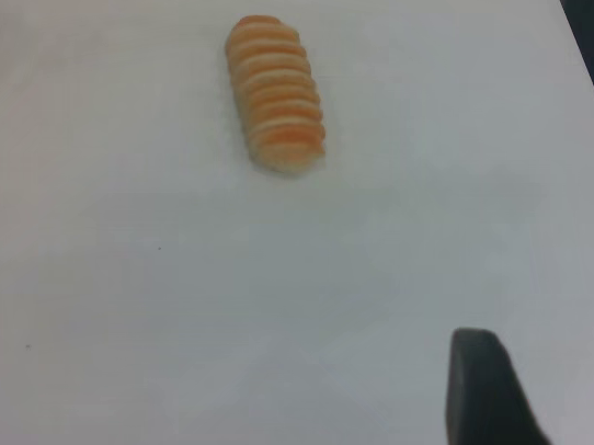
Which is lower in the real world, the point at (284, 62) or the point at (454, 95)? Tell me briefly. Of the point at (284, 62) and the point at (454, 95), the point at (454, 95) is lower.
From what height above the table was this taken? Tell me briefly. The lens's height over the table is 42.4 centimetres.
